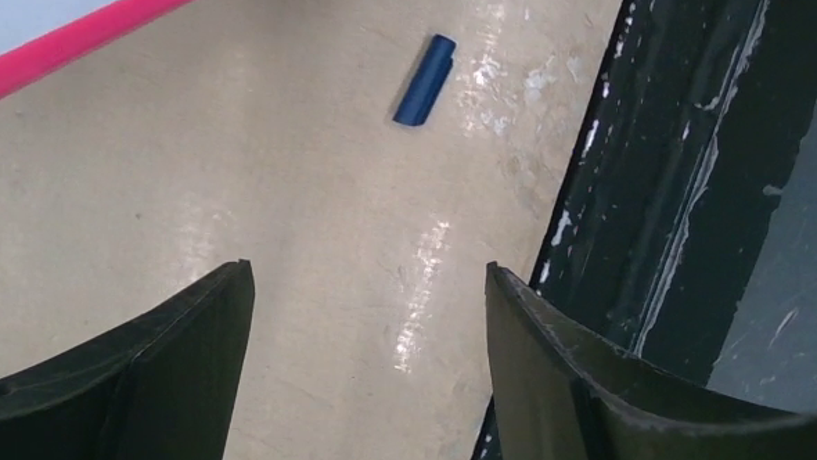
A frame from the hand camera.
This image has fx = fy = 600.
1. Would the fingertips end up beyond the dark blue marker cap at 434,65 if the gripper moved forward exactly 10 inches? Yes or no?
Yes
2. Determine whether the dark blue marker cap at 434,65 lies to the right or left of the gripper in image coordinates.
right
